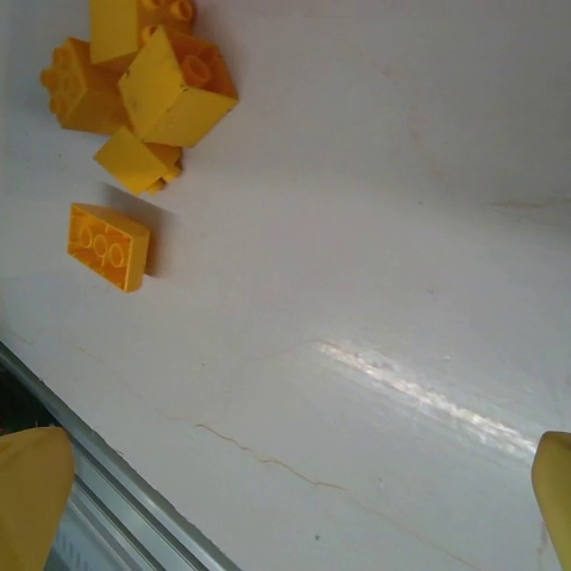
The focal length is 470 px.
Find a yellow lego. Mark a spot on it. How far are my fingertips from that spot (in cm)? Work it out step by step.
Where the fingertips would meet: pixel (303, 452), depth ≈ 9.4 cm
Yellow lego: pixel (106, 240), depth ≈ 25.6 cm
Forward = object depth - fingertip depth = 25.6 - 9.4 = 16.2 cm
Right of the fingertips ≈ -10.6 cm
Down from the fingertips ≈ -5.8 cm
Total distance = sqrt(forward^2 + right^2 + down^2) = sqrt(16.2^2 + (-10.6)^2 + (-5.8)^2) = 20.2 cm
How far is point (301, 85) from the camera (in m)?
0.192
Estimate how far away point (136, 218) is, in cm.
27.1
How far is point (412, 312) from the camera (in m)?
0.173
